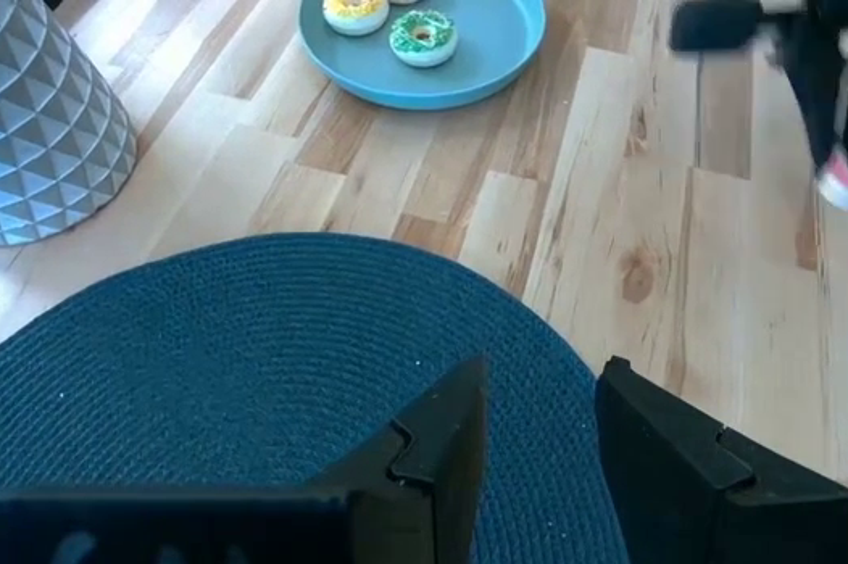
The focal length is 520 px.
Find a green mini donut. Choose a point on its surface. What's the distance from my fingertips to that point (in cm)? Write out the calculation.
Where the fingertips would meet: pixel (550, 386), depth ≈ 11.0 cm
Green mini donut: pixel (424, 37), depth ≈ 39.4 cm
Forward = object depth - fingertip depth = 39.4 - 11.0 = 28.4 cm
Right of the fingertips ≈ -6.9 cm
Down from the fingertips ≈ -21.4 cm
Total distance = √(forward² + right² + down²) = √(28.4² + (-6.9)² + (-21.4)²) = 36.2 cm
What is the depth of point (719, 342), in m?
0.307
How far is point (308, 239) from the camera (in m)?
0.322
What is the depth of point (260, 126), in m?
0.365
